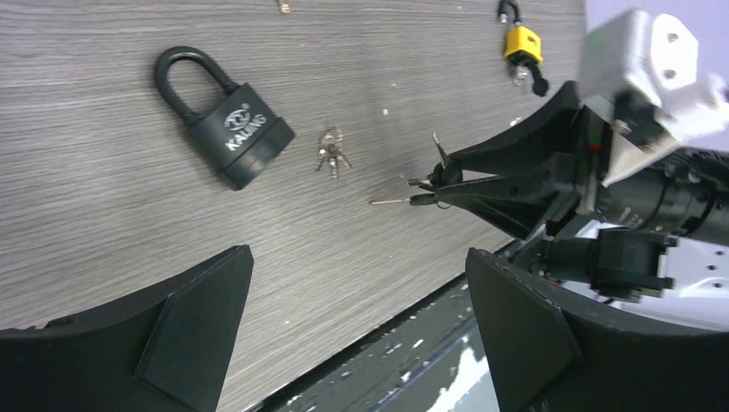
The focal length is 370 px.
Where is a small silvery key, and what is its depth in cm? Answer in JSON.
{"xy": [333, 156], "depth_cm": 30.7}
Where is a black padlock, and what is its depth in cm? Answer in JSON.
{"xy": [241, 136], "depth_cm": 23.3}
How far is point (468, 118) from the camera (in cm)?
42.7
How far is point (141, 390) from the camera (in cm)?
7.5
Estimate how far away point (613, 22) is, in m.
0.16
